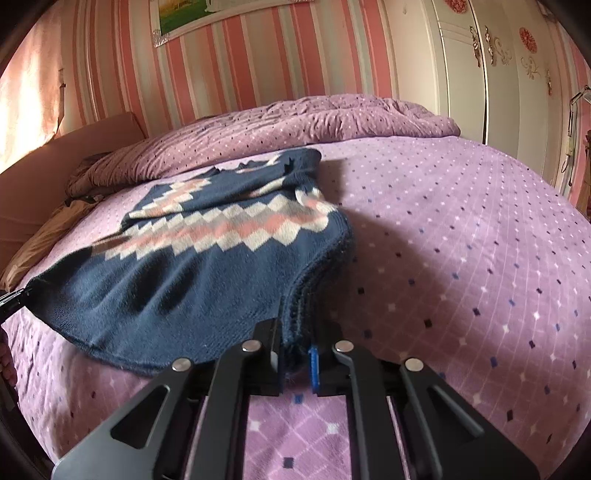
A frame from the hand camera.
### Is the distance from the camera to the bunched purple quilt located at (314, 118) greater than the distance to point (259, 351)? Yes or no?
Yes

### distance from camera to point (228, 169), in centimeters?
Looks like 64.6 centimeters.

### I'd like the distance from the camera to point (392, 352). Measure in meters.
It's about 0.143 meters away.

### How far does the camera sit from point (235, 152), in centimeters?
It's about 77.0 centimeters away.

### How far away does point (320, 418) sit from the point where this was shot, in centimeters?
Depth: 11.5 centimeters.

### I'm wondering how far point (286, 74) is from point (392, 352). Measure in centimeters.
It's about 178.4 centimeters.

